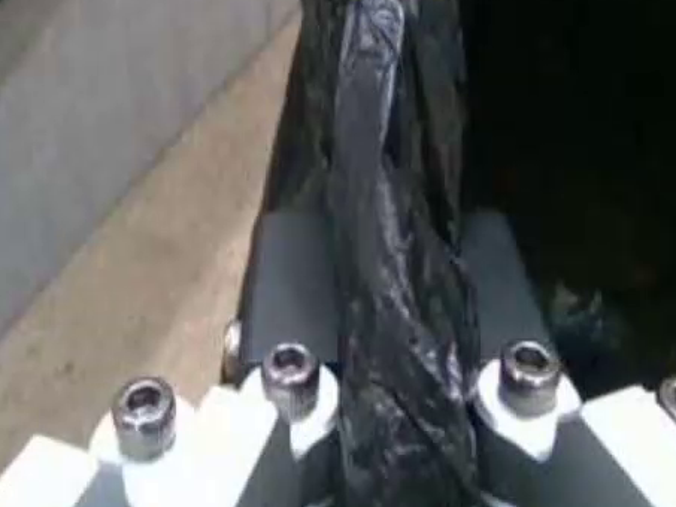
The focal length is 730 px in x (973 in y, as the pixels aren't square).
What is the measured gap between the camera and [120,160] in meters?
0.497

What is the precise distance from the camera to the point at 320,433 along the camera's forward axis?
0.096 metres

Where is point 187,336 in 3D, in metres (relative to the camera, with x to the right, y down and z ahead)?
(-0.096, 0.039, 0.466)

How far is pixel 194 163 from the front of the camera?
21.19 inches

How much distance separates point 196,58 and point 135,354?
0.170 m

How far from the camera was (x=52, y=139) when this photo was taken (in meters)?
0.430

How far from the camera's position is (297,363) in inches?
3.87

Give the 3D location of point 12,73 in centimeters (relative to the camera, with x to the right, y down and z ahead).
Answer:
(-17.3, -7.2, 37.9)

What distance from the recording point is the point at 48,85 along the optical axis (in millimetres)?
407

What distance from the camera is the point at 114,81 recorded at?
1.498ft

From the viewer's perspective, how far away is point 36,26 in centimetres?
37.9

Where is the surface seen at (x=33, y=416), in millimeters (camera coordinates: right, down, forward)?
(-184, 74, 439)

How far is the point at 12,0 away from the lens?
0.357 metres
